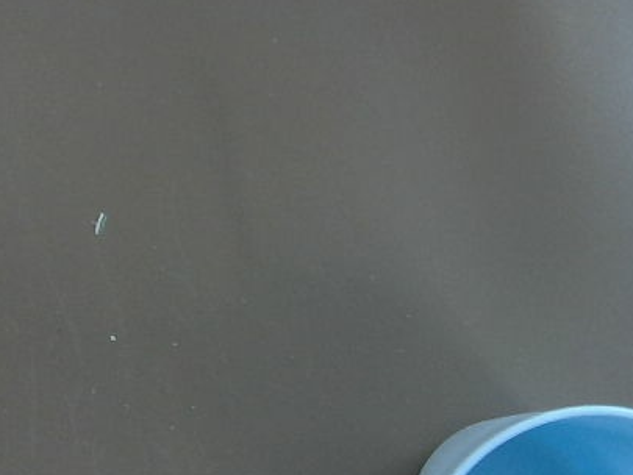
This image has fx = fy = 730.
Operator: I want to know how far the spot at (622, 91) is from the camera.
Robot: That's 24.0 cm.
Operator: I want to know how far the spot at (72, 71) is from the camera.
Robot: That's 24.2 cm.
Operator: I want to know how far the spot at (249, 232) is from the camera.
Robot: That's 23.3 cm.
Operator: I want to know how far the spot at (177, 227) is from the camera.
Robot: That's 23.4 cm.
